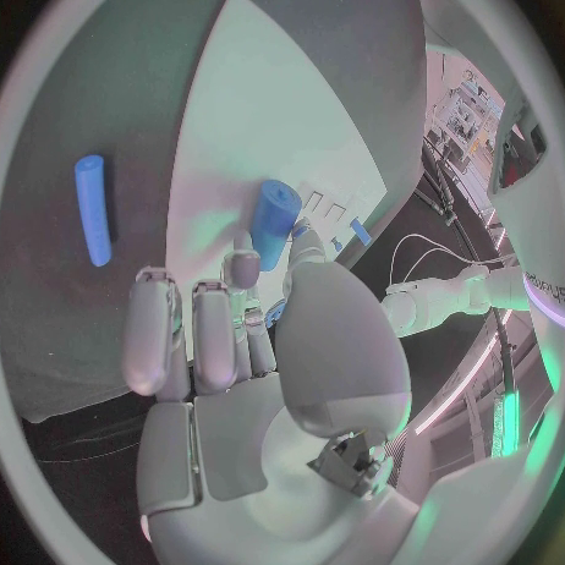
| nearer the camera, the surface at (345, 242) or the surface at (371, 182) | The surface at (371, 182) |
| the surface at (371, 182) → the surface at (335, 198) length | 9 centimeters |
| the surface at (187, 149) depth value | 7 centimeters |
